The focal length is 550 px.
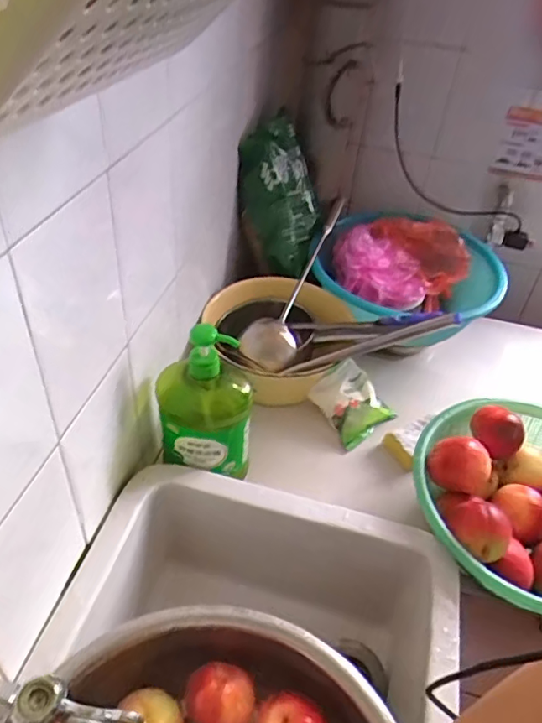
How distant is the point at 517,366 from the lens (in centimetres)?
104.4

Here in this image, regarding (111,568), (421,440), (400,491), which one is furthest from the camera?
(400,491)

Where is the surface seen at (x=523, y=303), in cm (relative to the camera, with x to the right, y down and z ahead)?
(55.1, -12.7, 120.4)

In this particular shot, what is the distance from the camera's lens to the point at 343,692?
1.791 ft

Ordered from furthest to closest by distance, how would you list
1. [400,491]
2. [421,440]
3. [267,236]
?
[267,236] → [400,491] → [421,440]

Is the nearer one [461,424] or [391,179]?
[461,424]

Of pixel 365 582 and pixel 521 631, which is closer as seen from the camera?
pixel 365 582

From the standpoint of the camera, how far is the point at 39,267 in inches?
16.31

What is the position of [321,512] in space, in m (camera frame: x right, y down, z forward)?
(0.063, 0.186, 0.682)

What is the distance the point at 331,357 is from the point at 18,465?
459mm

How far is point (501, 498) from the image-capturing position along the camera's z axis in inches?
28.41

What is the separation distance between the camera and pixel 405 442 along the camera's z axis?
2.686 ft

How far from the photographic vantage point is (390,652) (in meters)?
0.766

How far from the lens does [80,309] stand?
486mm

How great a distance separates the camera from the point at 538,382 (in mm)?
1049

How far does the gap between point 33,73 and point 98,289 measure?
0.337m

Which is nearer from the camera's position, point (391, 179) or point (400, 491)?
point (400, 491)

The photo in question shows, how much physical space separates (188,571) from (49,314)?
490 mm

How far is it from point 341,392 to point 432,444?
0.168 m

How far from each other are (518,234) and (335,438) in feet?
1.866

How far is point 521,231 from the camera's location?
1.060 m

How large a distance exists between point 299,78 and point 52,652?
921 millimetres

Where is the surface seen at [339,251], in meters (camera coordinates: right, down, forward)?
(0.126, -0.203, 1.018)
